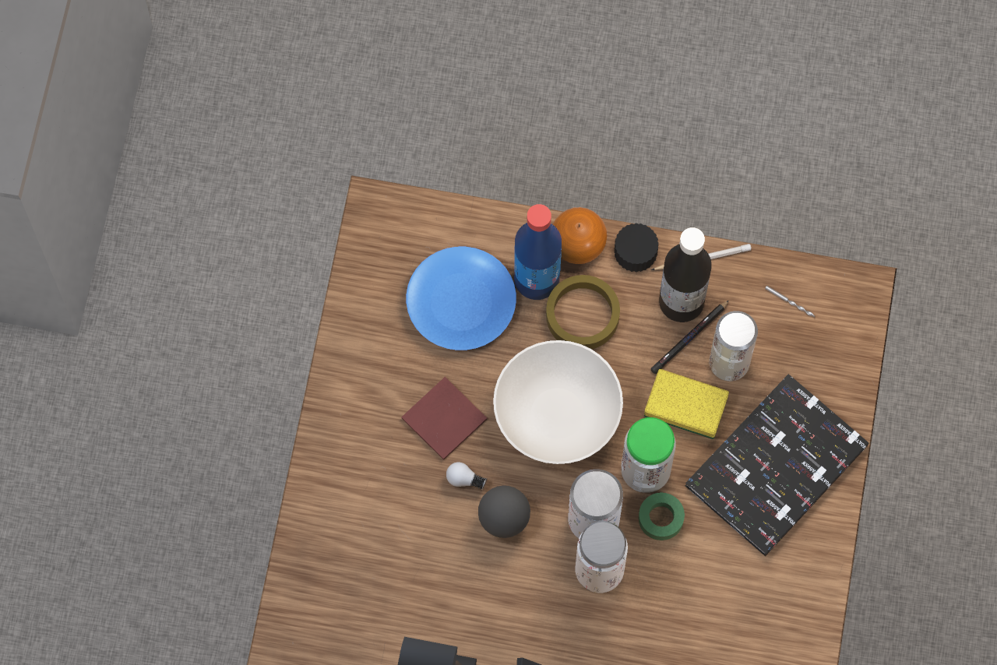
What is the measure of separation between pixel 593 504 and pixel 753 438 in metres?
0.265

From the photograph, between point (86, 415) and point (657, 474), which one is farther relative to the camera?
point (86, 415)

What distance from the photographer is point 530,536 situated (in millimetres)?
3786

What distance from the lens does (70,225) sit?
4.569 m

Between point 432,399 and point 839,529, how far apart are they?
1.803ft

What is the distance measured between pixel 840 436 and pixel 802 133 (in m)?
1.173

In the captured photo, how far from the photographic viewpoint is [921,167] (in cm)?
487.1

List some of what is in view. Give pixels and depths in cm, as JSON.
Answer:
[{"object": "bowl", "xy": [558, 402], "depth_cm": 384.0}, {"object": "jar", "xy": [648, 455], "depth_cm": 367.8}]

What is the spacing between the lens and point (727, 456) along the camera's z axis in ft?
12.486

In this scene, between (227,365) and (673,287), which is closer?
(673,287)

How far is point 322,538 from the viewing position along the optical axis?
3.785 meters

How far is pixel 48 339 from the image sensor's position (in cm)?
477.5

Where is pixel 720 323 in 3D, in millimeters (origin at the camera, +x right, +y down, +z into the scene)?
(281, -11, 3737)

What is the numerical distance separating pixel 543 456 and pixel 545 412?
0.073m

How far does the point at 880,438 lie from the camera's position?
4721 millimetres

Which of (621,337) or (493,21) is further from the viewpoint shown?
(493,21)

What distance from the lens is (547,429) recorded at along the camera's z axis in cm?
382.8

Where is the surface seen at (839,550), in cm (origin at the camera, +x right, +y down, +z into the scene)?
(43.5, 27.8, 378.0)
